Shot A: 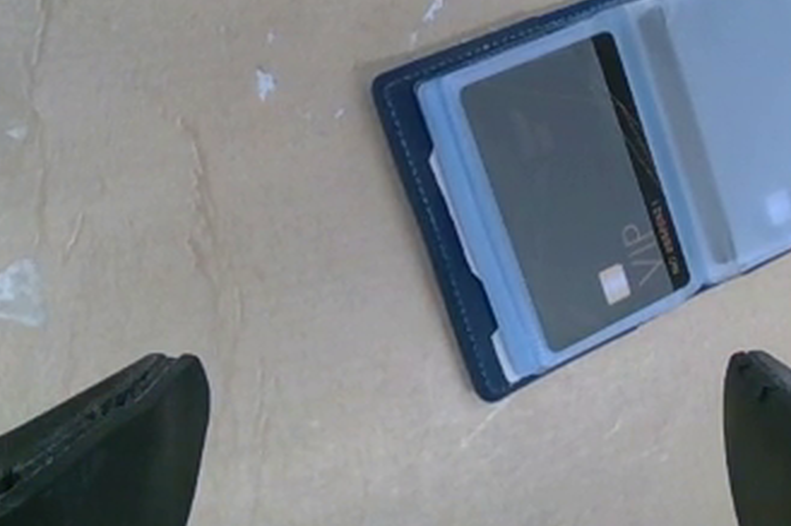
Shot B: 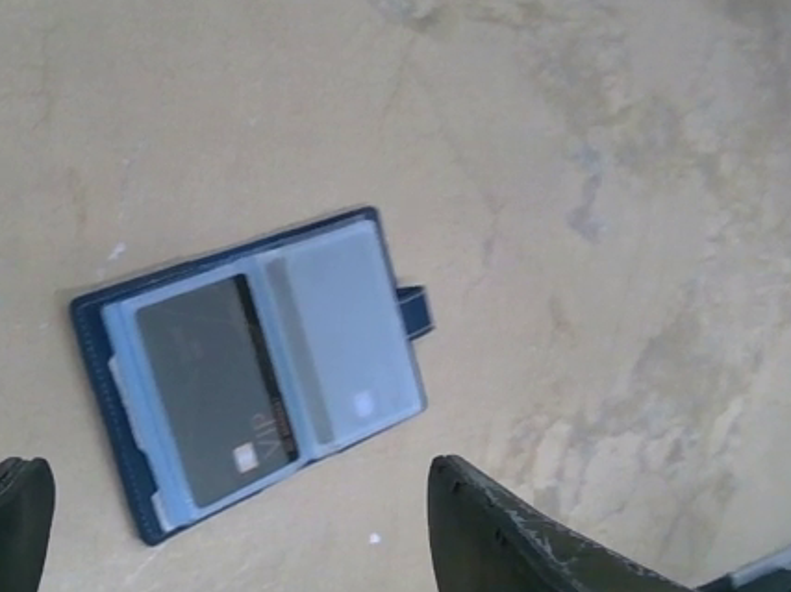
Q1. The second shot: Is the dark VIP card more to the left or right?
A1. Left

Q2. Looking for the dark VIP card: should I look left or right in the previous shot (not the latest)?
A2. Right

